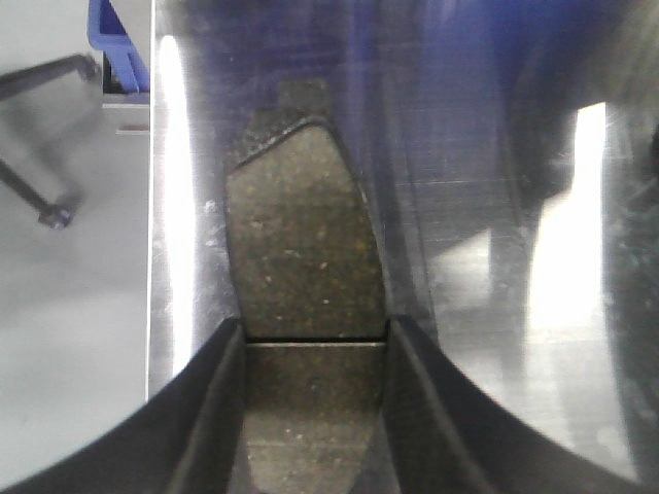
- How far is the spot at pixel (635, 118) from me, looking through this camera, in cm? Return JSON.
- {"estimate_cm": 41.8}
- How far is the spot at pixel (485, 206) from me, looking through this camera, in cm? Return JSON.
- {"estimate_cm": 39.2}
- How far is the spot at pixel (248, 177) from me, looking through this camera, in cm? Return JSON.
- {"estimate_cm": 10.9}
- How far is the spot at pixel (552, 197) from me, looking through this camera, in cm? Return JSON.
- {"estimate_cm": 39.6}
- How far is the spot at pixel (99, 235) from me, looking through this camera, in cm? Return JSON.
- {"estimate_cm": 122.6}
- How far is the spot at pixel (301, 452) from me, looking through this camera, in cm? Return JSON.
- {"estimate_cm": 12.7}
